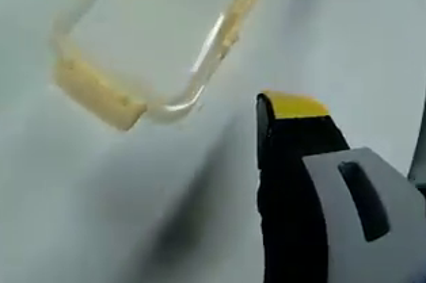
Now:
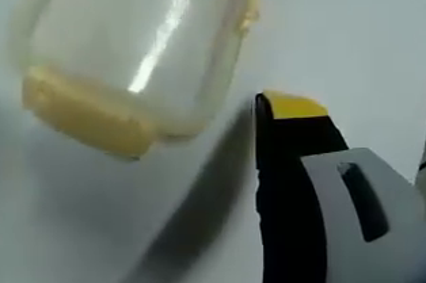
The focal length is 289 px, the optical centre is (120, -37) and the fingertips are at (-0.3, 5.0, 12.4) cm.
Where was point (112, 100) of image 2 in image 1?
[117, 79]
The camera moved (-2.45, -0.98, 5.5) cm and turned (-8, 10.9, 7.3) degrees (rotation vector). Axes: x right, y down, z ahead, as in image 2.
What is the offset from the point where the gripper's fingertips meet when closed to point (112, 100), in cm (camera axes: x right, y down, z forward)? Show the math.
In image 1: (117, 79)
Lens distortion: large, but it has little effect on this depth
Without the rotation = (117, 79) rotated by (8, -10.9, -7.3) degrees = (75, 39)
Parallax in y = 39 - 100 = -61 px
Pixels from centre = 39 - (-37) = 76 px
Depth = (focal length * move down - pixels from centre * move ahead) / parallax = (289 * (-0.98) - 76 * 5.5) / (-61) = (-283.22 - 418) / (-61) = -701.22 / (-61) = 11.5 cm
Right of the camera: about -0.3 cm
Down from the camera: about 5.9 cm
Offset = (right, down, depth) - fingertips = (-0.3, 5.9, 11.5) - (-0.3, 5.0, 12.4) = (0.0, 0.9, -0.9) cm
Between the fingers? yes
